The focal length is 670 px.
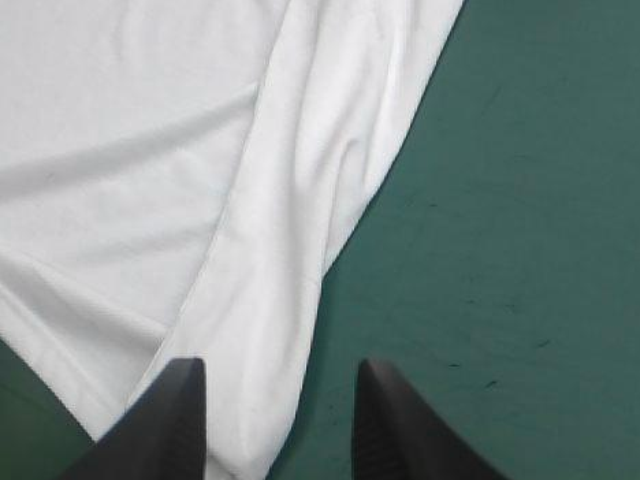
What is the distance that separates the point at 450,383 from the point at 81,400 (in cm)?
19.7

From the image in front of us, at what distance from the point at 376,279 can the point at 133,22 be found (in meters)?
0.253

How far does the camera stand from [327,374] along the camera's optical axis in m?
0.354

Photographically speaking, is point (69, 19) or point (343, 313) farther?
point (69, 19)

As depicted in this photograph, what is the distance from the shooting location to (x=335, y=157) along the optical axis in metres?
0.389

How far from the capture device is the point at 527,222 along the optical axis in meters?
0.371

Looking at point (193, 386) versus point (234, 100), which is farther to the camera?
point (234, 100)

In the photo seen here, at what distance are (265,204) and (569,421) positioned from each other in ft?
0.625

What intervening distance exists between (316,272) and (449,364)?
8.1 cm

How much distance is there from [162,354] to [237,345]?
0.042 metres

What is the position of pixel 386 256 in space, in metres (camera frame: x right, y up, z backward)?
(0.036, -0.009, -0.375)

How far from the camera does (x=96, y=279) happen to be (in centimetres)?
39.0

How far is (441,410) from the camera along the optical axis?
13.38 inches

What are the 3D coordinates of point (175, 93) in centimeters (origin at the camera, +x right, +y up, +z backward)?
(-9.4, 9.5, -43.4)

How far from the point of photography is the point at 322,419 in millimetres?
346

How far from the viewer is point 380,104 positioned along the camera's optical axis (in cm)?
40.5

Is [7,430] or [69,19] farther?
[69,19]

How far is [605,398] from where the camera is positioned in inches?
13.07

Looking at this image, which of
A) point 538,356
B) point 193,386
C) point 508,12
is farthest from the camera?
point 508,12

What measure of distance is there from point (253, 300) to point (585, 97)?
0.219 m

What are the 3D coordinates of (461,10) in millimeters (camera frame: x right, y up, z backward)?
(88, 143, -429)

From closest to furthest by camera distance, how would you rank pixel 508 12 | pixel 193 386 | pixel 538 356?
pixel 193 386 < pixel 538 356 < pixel 508 12

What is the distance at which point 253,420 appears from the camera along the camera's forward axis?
326mm
